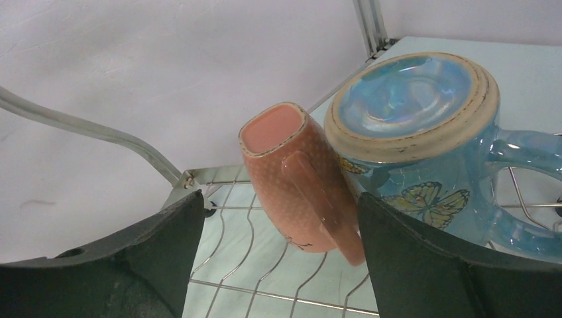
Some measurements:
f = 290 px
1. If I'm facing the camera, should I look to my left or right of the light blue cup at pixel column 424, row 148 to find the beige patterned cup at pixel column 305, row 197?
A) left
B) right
B) right
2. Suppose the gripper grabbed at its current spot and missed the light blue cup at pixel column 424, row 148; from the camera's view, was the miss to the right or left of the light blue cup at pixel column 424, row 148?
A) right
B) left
B) left
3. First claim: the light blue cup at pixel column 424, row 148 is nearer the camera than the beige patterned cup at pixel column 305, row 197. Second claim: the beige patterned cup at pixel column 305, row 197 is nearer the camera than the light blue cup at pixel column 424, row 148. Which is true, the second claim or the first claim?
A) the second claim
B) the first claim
B) the first claim
